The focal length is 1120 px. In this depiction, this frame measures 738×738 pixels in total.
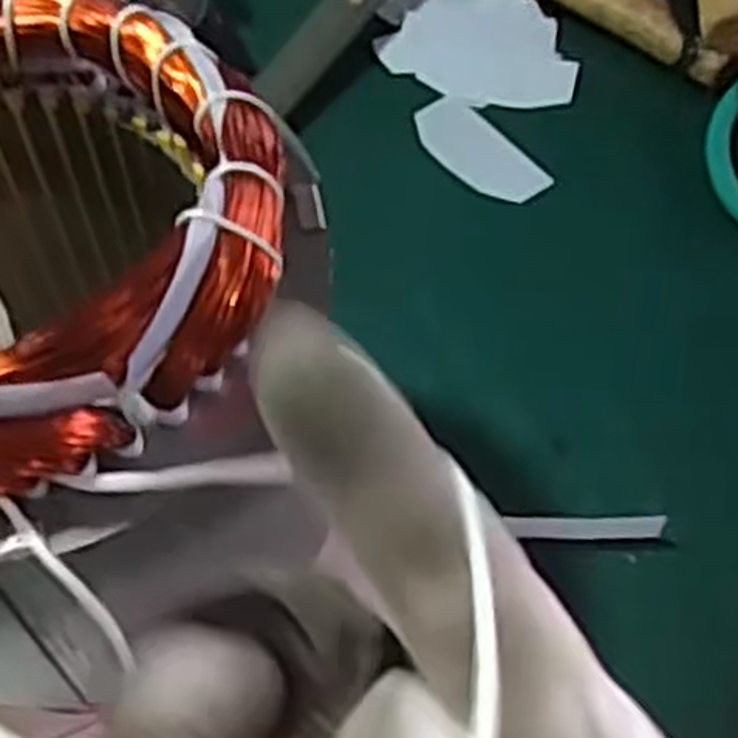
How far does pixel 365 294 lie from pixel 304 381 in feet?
0.953

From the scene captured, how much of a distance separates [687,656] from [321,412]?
24.6cm

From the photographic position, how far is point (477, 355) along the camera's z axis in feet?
1.415

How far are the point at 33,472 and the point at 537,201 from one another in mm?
290

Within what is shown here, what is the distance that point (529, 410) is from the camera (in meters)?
0.415

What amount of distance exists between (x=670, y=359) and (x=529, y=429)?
62 mm

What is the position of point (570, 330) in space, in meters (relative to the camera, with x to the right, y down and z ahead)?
(0.077, -0.015, 0.435)

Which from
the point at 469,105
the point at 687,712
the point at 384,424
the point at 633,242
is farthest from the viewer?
the point at 469,105

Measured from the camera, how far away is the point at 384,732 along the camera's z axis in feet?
0.437

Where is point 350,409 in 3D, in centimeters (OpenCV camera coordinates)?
(-0.3, 0.6, 15.8)

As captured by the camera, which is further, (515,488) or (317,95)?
(317,95)

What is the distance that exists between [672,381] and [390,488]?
0.281 m

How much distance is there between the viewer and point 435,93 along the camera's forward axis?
1.676ft

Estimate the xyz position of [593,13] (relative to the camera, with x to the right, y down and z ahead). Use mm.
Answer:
(102, -162, 516)

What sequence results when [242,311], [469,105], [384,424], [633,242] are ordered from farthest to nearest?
1. [469,105]
2. [633,242]
3. [242,311]
4. [384,424]

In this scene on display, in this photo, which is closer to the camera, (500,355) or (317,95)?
(500,355)

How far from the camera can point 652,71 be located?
0.505 m

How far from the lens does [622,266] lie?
44.8cm

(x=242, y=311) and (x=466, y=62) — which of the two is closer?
(x=242, y=311)

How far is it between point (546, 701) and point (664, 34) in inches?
15.69

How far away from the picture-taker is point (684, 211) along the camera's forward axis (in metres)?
0.461

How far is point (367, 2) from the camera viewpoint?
1.714 ft

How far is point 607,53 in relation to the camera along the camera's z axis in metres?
0.515
